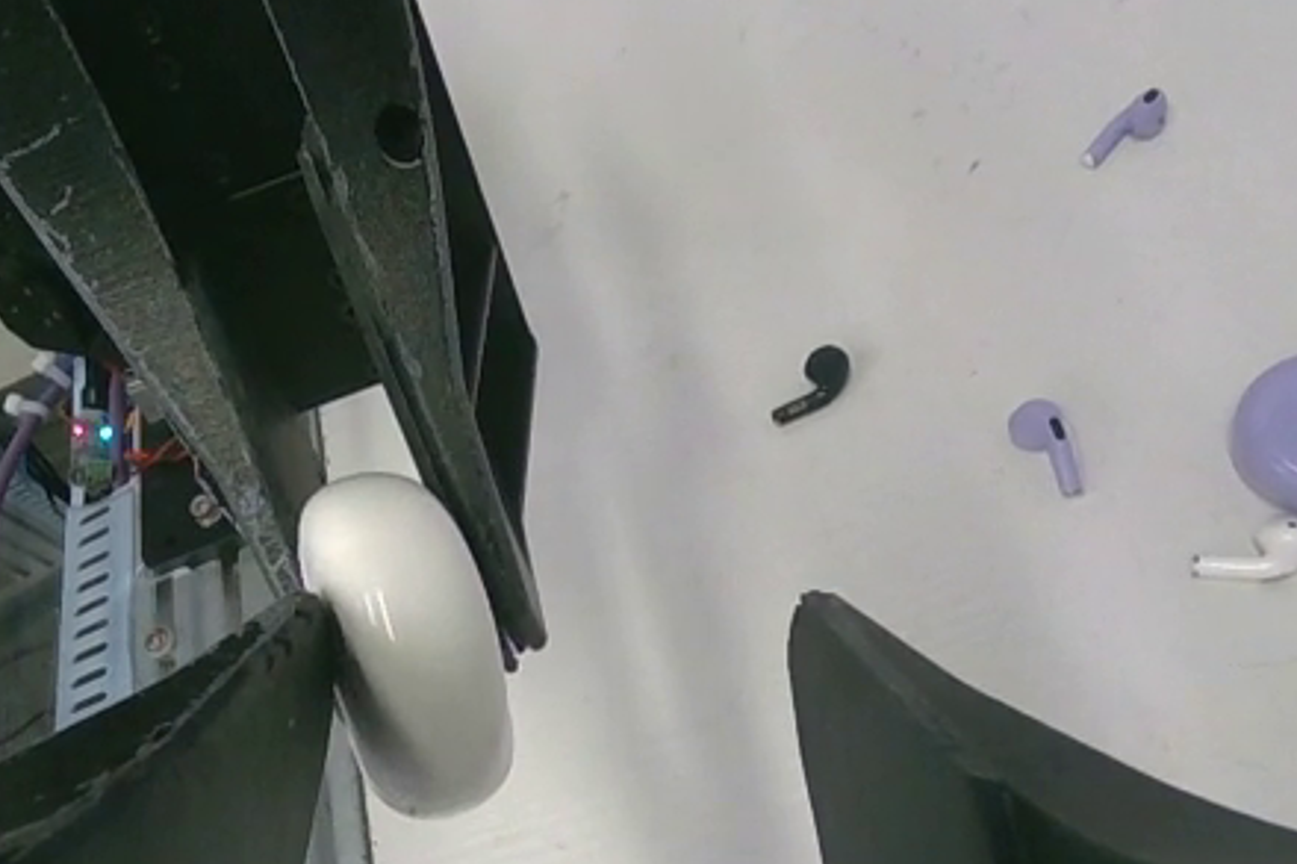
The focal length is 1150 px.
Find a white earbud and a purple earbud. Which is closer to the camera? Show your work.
White earbud: at (1289, 544), depth ≈ 31.2 cm
Purple earbud: at (1039, 429), depth ≈ 35.0 cm
Comparison: 31.2 < 35.0
Closer to the camera: white earbud
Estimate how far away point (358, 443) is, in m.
0.460
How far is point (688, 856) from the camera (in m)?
0.338
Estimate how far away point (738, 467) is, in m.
0.393
